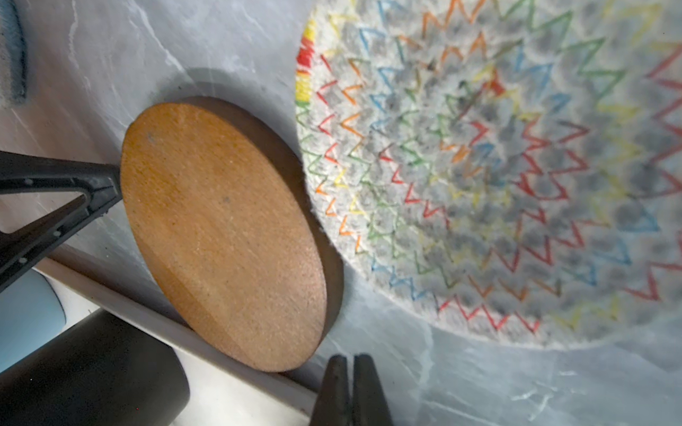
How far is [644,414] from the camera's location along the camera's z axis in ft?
0.314

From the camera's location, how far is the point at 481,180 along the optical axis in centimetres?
8.4

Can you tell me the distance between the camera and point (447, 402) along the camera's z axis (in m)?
0.131

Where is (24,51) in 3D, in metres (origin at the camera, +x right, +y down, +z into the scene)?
(-0.166, -0.080, 0.187)

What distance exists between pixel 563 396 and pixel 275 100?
0.392 feet

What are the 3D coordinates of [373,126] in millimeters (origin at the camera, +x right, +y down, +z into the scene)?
(9, -22, 93)

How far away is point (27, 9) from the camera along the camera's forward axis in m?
0.170

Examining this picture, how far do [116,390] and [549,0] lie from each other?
248 mm

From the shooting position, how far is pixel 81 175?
0.556 ft

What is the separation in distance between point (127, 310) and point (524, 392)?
0.205m

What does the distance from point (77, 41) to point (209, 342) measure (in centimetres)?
14.3

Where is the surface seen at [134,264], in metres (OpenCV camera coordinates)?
(-0.119, 0.026, 0.217)

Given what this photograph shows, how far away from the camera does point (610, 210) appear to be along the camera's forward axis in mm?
72

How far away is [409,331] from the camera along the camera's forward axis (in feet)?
0.417

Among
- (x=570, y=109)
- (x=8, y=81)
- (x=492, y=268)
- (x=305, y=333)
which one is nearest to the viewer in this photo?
(x=570, y=109)

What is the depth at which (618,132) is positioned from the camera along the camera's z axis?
66 mm

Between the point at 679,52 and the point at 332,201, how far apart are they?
0.085 meters

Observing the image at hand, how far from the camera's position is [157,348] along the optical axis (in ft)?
0.732

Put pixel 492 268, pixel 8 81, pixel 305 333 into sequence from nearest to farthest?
pixel 492 268
pixel 305 333
pixel 8 81

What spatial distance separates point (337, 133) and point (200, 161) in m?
0.056

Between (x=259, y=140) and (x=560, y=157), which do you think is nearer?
(x=560, y=157)

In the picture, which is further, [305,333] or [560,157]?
[305,333]

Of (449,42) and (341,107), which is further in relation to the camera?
(341,107)
